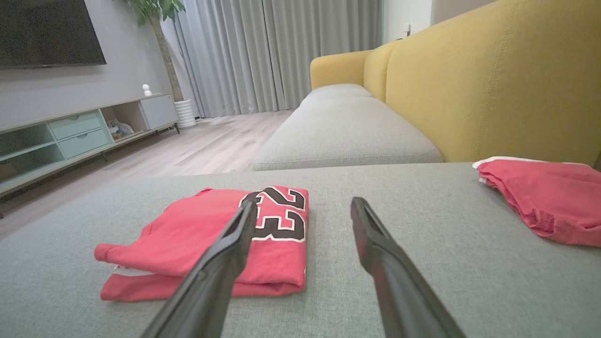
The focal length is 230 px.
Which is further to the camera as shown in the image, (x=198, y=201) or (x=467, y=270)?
(x=198, y=201)

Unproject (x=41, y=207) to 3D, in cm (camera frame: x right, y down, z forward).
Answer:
(-165.0, 12.6, 139.7)

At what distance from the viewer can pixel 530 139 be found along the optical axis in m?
0.488

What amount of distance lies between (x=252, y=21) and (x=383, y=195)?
3.830 m

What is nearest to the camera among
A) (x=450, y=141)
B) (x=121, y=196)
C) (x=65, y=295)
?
(x=65, y=295)

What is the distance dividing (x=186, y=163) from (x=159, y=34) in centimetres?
213.3

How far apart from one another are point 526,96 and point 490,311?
0.507 meters

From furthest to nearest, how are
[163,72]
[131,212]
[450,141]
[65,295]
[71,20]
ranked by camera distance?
[163,72] → [71,20] → [450,141] → [131,212] → [65,295]

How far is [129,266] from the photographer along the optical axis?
22.3 cm

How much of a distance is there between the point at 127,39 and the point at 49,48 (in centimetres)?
98.8

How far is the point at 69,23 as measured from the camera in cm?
190.7

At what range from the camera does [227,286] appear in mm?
76

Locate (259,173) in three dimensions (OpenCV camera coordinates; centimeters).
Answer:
(-8.9, -3.1, 49.8)

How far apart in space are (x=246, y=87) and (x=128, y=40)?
5.111 feet

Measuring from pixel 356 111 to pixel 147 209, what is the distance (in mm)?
904

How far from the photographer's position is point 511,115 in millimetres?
480

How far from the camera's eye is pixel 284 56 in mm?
3387

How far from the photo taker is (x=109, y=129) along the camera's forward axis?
2.181 m

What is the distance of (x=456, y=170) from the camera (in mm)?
400

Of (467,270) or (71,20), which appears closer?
(467,270)

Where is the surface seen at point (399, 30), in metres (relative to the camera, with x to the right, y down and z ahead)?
(0.954, -1.522, 2.195)

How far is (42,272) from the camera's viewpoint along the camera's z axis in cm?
28.2

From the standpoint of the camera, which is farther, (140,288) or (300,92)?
(300,92)
